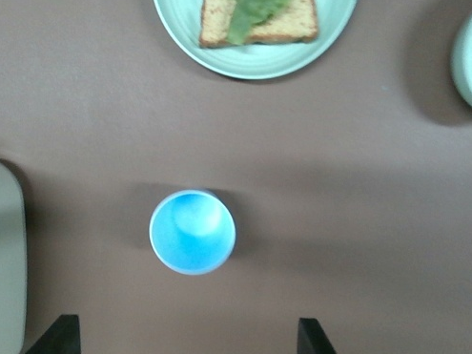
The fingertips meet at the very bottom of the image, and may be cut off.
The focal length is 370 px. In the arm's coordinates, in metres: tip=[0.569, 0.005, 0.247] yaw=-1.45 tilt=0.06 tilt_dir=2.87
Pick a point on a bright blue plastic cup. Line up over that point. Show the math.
Bright blue plastic cup: at (192, 231)
Spot straight below the gripper: (208, 223)
Error right in the picture ≈ -0.018 m
Error up in the picture ≈ -0.010 m
Picture right, in the arm's axes = (cos(yaw), sin(yaw)) = (cos(-1.45), sin(-1.45)) = (0.121, -0.993)
Picture up, in the arm's axes = (-sin(yaw), cos(yaw)) = (0.993, 0.121)
Move = error right × picture right + error up × picture up = -0.018 × (0.121, -0.993) + (-0.010) × (0.993, 0.121) = (-0.012, 0.017) m
Target = tip + move = (0.569, 0.005) + (-0.012, 0.017) = (0.557, 0.022) m
Distance to move = √((-0.012)² + 0.017²) = 0.021 m
Lined up before the move (within 0.02 m)? 0.021 ≥ 0.02, so no
